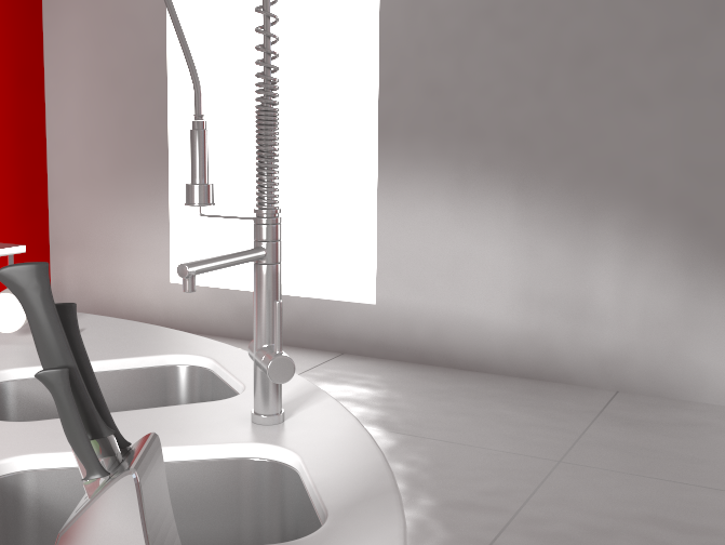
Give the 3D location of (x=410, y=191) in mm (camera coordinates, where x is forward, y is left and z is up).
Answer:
(5101, -251, 428)

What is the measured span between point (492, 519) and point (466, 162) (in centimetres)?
220

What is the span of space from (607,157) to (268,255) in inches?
141

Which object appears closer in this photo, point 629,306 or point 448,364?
point 629,306

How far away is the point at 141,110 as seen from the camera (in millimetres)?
5802

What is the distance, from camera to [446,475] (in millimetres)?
3621

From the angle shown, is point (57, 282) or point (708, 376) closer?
point (708, 376)

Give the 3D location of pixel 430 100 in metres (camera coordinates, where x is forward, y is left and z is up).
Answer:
(4.98, -0.35, 0.90)

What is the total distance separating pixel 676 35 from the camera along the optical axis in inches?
174

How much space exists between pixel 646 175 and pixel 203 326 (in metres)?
2.73

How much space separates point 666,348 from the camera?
15.2 ft

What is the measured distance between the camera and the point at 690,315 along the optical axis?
458 centimetres

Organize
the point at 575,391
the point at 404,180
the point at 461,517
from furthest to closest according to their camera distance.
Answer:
the point at 404,180 → the point at 575,391 → the point at 461,517

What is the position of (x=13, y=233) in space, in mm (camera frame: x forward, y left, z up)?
(5986, 2224, 250)

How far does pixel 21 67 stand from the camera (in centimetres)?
592

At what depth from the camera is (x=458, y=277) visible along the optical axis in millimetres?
5049

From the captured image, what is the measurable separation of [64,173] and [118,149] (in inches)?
19.2

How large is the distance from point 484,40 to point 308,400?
11.9 feet

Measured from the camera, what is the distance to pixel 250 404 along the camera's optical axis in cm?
148

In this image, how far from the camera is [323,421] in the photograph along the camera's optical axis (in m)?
1.41

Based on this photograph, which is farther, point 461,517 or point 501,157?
point 501,157

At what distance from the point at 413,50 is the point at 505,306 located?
1409 mm

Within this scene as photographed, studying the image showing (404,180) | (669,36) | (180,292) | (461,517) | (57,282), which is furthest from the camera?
(57,282)
